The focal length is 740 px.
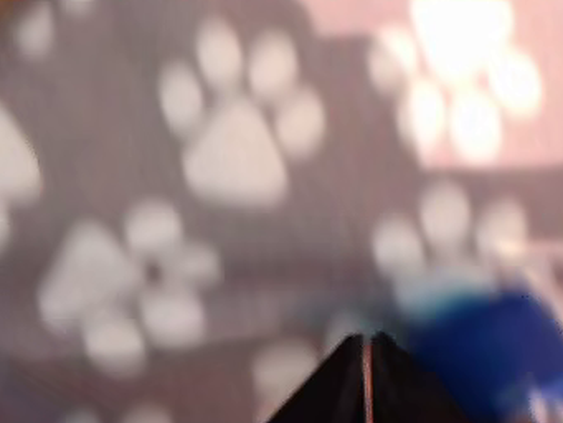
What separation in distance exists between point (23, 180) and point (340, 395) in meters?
0.082

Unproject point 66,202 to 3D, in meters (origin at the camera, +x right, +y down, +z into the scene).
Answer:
(-0.042, -0.002, 0.150)

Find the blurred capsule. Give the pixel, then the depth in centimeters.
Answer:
(529,369), 13.0 centimeters

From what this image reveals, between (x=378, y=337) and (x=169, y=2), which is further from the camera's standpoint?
(x=169, y=2)

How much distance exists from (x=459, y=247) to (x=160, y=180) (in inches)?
2.34

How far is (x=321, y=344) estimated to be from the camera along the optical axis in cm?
13.7

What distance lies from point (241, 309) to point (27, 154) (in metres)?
0.054

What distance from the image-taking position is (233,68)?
0.481ft

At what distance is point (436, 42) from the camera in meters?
0.142

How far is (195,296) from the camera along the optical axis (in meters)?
0.140

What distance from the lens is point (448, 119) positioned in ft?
0.464

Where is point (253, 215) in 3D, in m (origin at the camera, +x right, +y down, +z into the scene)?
(-0.005, 0.001, 0.145)

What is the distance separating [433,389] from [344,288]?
37mm

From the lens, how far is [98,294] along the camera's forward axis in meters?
0.146

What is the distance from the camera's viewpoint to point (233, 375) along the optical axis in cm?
13.9

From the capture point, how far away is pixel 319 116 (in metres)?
0.144
